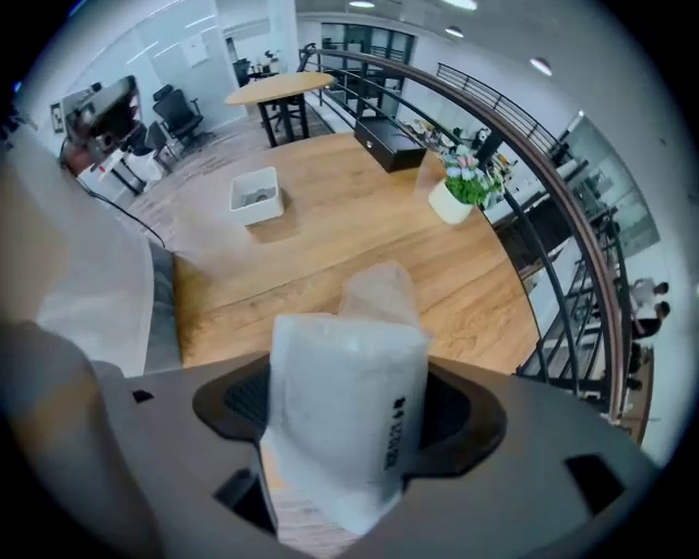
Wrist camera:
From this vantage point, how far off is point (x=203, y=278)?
Maybe 36.1 cm.
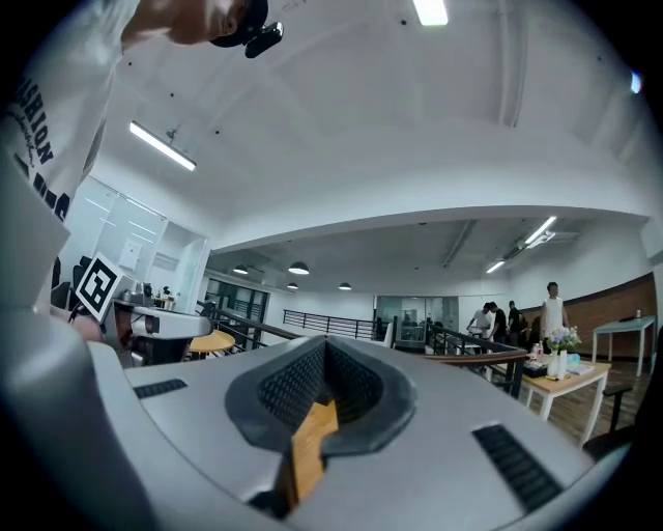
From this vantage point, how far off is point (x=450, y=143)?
Maybe 129.4 cm.
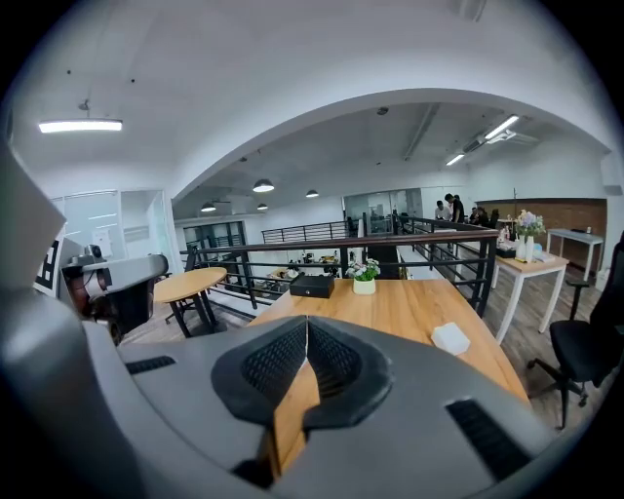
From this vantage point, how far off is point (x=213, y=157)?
Maybe 166.3 cm.
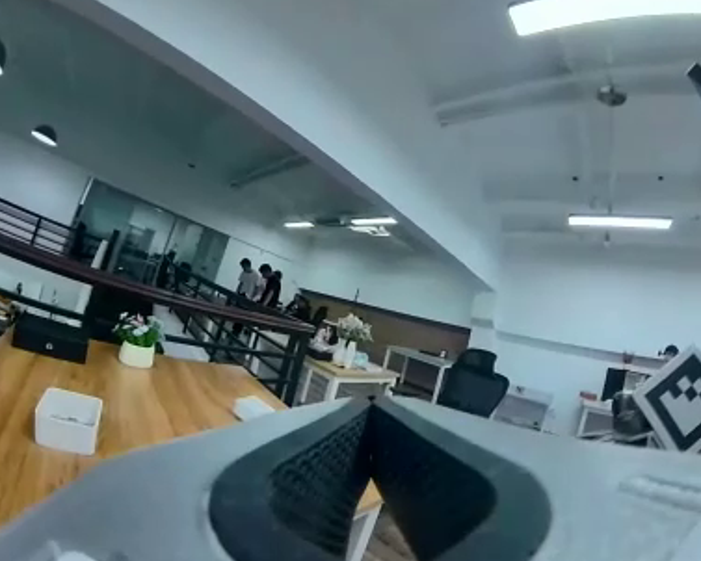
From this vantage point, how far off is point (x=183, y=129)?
Maybe 458.2 cm.
